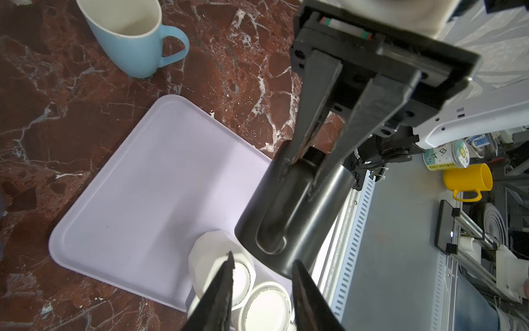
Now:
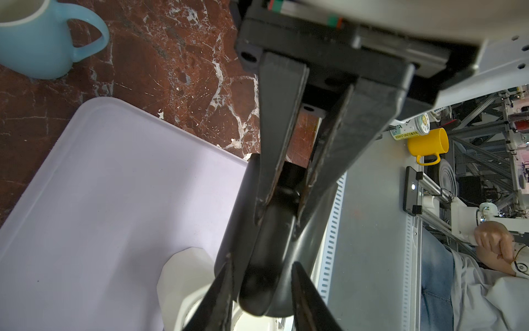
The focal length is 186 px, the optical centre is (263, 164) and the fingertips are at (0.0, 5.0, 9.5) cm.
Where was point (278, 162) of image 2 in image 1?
[307, 130]
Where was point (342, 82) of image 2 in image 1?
[365, 78]
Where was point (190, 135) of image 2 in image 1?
[233, 133]
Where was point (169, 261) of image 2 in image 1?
[201, 237]
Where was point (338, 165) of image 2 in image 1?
[354, 139]
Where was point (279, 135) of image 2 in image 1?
[311, 109]
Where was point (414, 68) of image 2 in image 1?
[421, 74]
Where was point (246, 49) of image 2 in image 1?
[299, 47]
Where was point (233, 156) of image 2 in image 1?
[265, 157]
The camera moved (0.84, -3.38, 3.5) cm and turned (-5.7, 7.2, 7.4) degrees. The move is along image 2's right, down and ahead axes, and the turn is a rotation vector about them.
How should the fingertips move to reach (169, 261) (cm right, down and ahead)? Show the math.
Match in image 1: (201, 237)
Lens distortion: small
Without the rotation = (201, 237) rotated by (5.7, -7.2, -7.4) degrees = (186, 228)
Shift in y = 228 − 261 = -33 px
Pixels from centre = 228 − 164 = 64 px
Depth = (focal length × move down − pixels from centre × move ahead) / shift = (186 × (-3.38) − 64 × 3.5) / (-33) = (-628.68 − 224) / (-33) = -852.68 / (-33) = 25.8 cm
Right of the camera ≈ -13.1 cm
Down from the camera ≈ 12.6 cm
From the fingertips = (right, down, depth) − fingertips = (-13.1, 12.6, 25.8) − (0.0, 5.0, 9.5) = (-13.1, 7.6, 16.3) cm
If I closed now, would that point be between the fingertips? no
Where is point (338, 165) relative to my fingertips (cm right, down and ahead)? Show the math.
Match in image 1: (354, 139)
Lens distortion: small
Without the rotation = (354, 139) rotated by (5.7, -7.2, -7.4) degrees = (323, 112)
Shift in y = 112 − 165 = -53 px
Pixels from centre = 112 − 164 = -52 px
Depth = (focal length × move down − pixels from centre × move ahead) / shift = (186 × (-3.38) − (-52) × 3.5) / (-53) = (-628.68 − (-182)) / (-53) = -446.68 / (-53) = 8.4 cm
Right of the camera = (x − centre x) × depth / focal length = (338 − 263) × 8.4 / 186 = 3.4 cm
Down from the camera = (y − centre y) × depth / focal length = (165 − 164) × 8.4 / 186 = 0.0 cm
From the fingertips = (right, down, depth) − fingertips = (3.4, 0.0, 8.4) − (0.0, 5.0, 9.5) = (3.4, -5.0, -1.1) cm
If I closed now, would that point be between the fingertips? no
